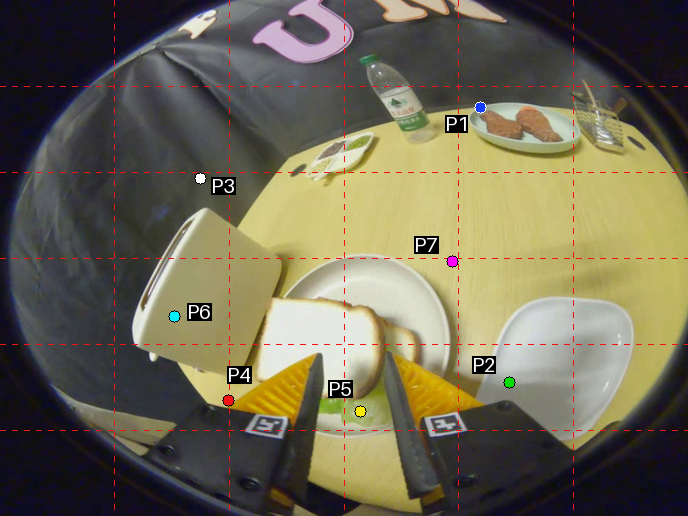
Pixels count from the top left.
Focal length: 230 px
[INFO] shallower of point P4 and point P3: point P4
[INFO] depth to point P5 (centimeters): 16
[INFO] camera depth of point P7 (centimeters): 23
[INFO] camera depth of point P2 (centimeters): 13
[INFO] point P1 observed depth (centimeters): 30
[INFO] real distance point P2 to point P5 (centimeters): 13
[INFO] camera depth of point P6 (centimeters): 21
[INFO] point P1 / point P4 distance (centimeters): 74
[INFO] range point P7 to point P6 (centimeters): 32
